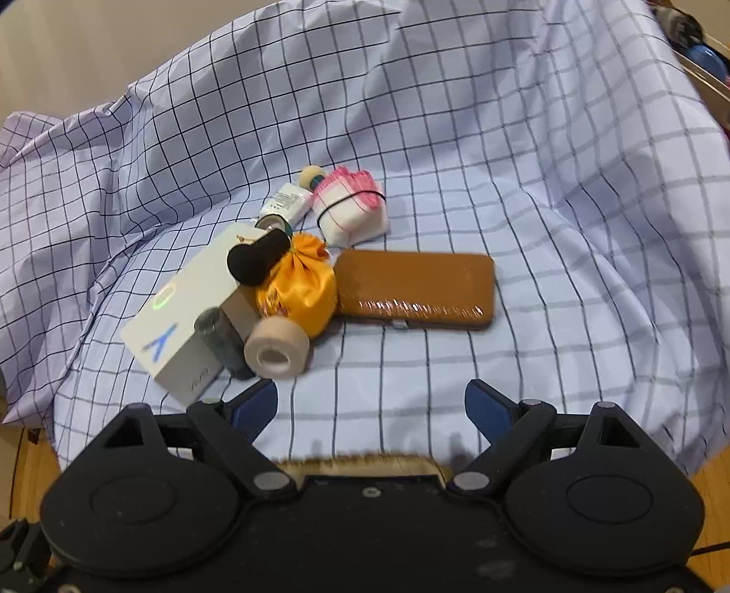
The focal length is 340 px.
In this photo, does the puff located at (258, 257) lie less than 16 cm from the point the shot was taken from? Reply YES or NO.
NO
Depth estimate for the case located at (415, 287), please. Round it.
29 cm
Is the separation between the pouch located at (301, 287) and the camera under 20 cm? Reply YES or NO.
NO
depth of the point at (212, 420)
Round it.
7 cm
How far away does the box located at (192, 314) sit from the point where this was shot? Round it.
27 cm
